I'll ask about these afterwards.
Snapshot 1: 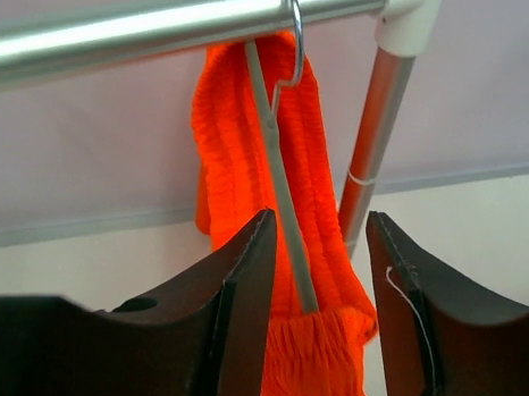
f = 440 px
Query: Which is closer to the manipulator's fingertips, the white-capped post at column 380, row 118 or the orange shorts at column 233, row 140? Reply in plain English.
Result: The white-capped post is the closer one.
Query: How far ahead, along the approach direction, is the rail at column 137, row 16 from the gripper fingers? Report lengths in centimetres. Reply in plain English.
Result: Looks like 4.4cm.
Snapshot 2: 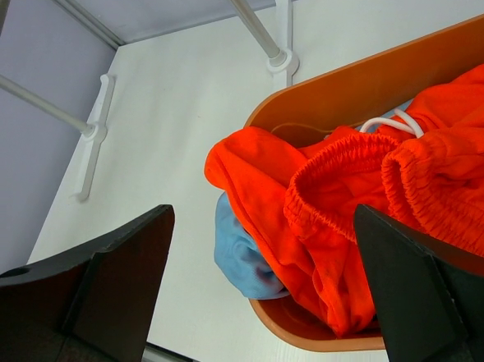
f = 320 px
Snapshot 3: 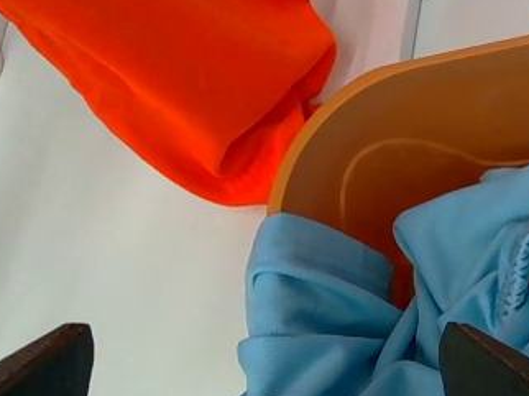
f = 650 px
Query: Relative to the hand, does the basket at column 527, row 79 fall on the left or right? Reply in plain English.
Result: Right for the basket at column 527, row 79.
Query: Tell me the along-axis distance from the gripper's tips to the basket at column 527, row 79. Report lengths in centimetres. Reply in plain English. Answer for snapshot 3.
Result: Roughly 17.0cm.
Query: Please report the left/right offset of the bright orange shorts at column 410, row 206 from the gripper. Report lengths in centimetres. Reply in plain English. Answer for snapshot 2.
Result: Estimate: 11.0cm right.
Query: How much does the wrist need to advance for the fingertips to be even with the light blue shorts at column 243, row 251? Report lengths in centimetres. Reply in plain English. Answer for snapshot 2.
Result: That'd be 5.8cm.
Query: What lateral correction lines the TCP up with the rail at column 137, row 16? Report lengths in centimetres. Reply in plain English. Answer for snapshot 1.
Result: Should be 6.0cm left.
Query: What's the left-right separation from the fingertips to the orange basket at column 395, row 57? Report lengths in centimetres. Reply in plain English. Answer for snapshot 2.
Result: Something like 14.1cm right.
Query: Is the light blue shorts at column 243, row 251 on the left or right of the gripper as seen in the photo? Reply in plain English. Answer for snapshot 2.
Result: Left, that's it.
